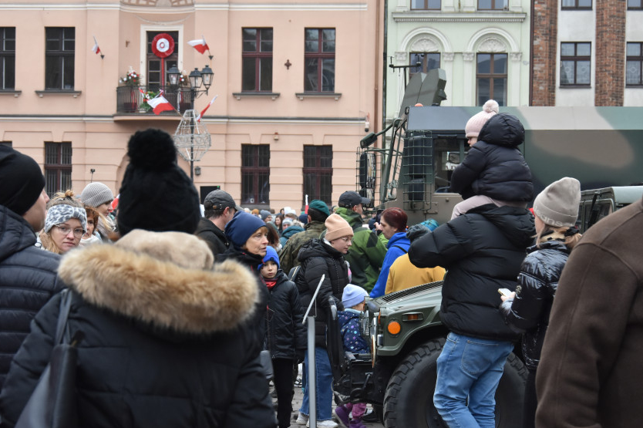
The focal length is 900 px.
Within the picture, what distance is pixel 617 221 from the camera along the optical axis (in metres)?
2.88

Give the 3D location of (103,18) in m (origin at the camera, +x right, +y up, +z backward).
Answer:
(-7.48, 6.69, -31.29)

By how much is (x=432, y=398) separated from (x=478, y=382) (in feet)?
2.54

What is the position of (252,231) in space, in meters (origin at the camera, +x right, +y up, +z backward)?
(-0.44, -0.11, -5.83)

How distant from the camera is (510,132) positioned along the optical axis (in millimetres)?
5339

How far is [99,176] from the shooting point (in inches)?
1232

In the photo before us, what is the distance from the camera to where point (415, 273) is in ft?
24.5

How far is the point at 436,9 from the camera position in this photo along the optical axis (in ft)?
103

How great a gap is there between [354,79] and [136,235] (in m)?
28.9

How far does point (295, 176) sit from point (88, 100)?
25.0 ft

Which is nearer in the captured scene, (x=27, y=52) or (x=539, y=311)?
(x=539, y=311)

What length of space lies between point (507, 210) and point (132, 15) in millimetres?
28385

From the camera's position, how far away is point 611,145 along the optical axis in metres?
14.7

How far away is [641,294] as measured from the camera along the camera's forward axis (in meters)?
2.77

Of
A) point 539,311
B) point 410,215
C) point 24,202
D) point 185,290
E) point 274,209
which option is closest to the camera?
point 185,290

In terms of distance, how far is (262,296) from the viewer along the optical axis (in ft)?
9.89

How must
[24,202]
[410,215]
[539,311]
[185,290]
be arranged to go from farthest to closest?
[410,215], [539,311], [24,202], [185,290]

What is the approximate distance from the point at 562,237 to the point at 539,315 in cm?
45

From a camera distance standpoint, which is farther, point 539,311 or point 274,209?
point 274,209

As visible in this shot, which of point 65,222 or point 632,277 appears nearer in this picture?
point 632,277

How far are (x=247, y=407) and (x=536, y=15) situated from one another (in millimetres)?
30581

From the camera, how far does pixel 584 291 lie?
9.32 feet

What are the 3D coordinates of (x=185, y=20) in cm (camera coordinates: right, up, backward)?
(-473, 672, -3162)
